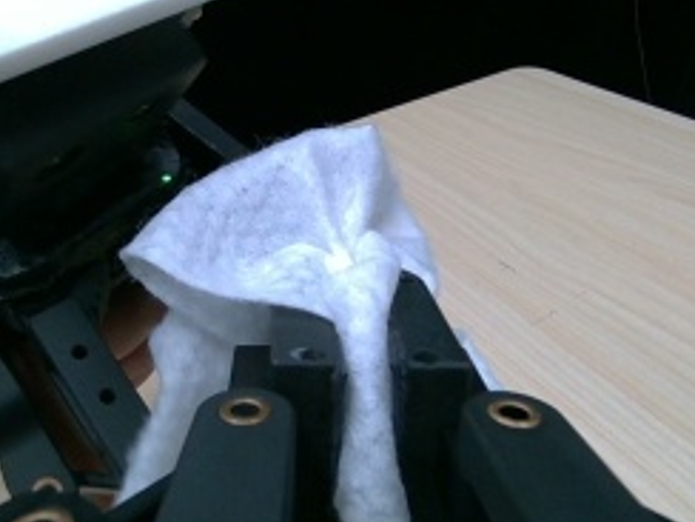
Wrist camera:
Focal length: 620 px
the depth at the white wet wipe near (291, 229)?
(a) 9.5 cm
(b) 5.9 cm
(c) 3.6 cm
a
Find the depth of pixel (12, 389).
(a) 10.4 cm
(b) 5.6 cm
a
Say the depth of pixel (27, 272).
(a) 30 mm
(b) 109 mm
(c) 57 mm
b
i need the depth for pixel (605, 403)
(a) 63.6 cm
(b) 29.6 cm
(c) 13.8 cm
b
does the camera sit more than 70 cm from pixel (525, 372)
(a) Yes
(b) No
b
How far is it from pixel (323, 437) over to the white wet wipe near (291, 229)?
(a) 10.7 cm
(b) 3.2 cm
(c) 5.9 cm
b
